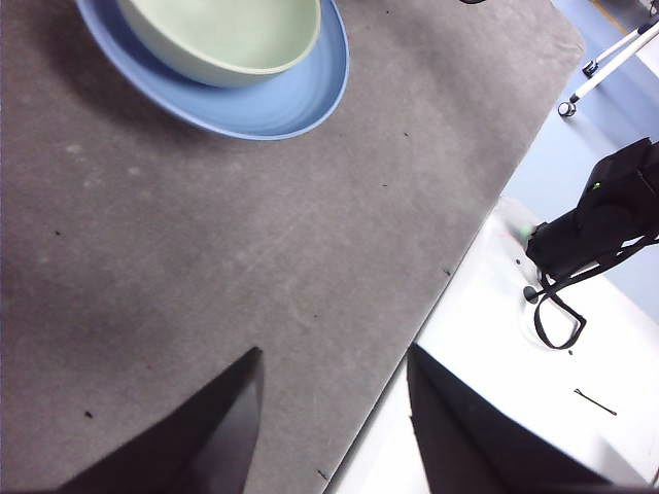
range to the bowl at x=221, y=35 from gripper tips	366 mm
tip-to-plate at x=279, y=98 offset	50 mm to the left; 51 mm up; 310 mm forward
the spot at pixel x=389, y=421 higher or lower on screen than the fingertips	lower
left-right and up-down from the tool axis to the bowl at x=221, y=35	100 mm to the left; 101 mm up
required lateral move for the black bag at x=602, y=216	right
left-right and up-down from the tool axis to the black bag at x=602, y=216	238 mm to the right; 51 mm down
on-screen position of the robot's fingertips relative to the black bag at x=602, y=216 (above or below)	below
